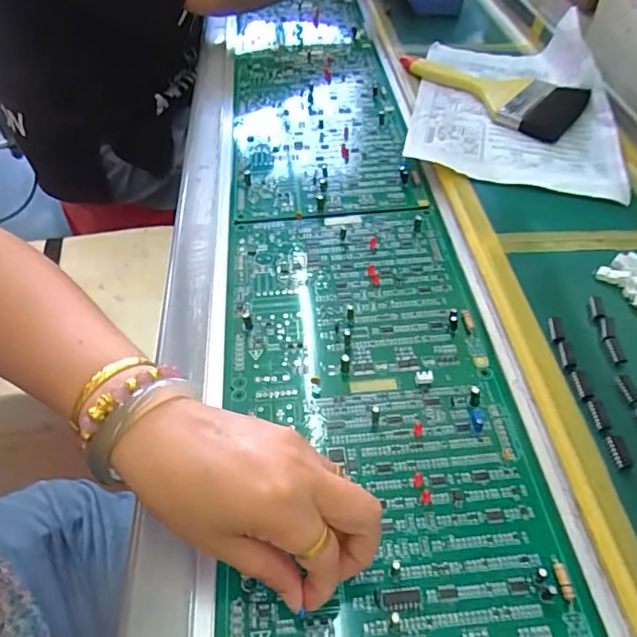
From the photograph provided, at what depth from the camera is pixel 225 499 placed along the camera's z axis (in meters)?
0.22

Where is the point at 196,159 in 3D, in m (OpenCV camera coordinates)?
(-0.122, -0.159, 0.523)

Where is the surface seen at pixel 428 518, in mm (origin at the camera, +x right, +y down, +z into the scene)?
(63, 114, 295)

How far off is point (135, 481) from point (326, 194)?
1.110 feet

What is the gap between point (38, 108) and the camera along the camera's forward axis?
91.5 centimetres

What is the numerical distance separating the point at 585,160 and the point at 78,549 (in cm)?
56.9

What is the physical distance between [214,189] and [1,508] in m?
0.33

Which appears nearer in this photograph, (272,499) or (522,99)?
(272,499)

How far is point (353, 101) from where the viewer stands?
61.9 centimetres

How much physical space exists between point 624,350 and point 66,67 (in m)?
0.97

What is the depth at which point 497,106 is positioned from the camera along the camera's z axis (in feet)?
1.81

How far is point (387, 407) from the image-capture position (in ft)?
1.12

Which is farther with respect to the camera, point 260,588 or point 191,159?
point 191,159

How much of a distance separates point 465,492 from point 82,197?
3.049 ft

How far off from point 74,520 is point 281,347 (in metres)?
0.24

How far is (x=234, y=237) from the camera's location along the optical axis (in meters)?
0.46

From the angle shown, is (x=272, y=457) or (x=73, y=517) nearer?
(x=272, y=457)

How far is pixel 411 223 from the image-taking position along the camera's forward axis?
0.46m

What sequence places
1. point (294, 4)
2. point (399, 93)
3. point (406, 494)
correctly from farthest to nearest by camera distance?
point (294, 4), point (399, 93), point (406, 494)

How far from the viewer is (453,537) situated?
28.7 centimetres

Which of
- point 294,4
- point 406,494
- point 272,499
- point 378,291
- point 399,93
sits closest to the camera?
point 272,499

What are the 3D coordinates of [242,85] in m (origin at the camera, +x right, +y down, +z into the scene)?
(-0.096, -0.295, 0.662)

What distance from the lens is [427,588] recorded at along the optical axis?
271 millimetres
